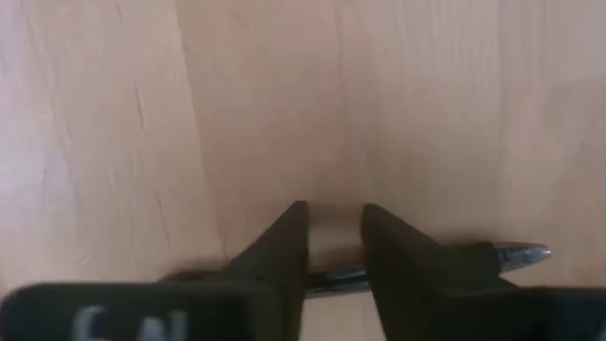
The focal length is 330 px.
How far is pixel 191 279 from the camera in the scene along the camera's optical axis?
11.0 centimetres

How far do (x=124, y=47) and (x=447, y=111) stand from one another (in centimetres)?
9.5

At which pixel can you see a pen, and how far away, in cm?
(522,254), 9.7 cm

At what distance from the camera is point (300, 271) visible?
3.65 inches

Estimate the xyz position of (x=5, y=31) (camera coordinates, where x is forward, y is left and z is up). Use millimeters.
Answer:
(97, 89, 42)

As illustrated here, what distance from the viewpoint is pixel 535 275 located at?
0.326 feet

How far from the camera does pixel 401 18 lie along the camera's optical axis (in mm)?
90

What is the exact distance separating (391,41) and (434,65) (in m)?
0.014

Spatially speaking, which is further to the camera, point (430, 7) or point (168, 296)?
point (430, 7)

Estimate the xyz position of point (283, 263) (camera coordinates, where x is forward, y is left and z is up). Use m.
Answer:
(0.071, 0.004, -0.020)

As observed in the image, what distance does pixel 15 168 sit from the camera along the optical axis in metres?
0.106

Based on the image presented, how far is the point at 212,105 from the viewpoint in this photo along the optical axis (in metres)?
0.098

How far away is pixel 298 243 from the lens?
0.089 meters

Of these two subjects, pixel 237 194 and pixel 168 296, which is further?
pixel 237 194

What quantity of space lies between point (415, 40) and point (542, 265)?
0.077m

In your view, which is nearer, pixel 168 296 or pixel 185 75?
pixel 168 296

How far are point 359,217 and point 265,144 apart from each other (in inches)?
1.41

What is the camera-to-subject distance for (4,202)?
4.30 inches
